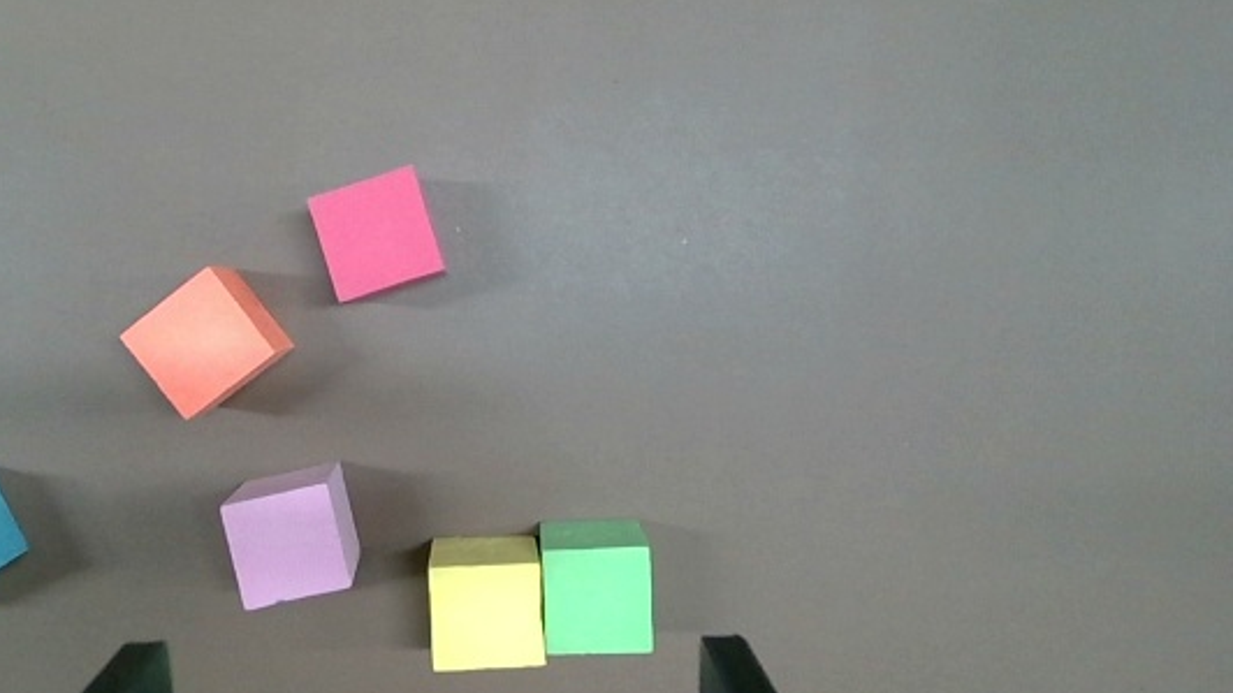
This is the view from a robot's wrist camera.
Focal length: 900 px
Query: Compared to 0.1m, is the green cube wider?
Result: no
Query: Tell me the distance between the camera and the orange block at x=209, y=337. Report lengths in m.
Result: about 0.479m
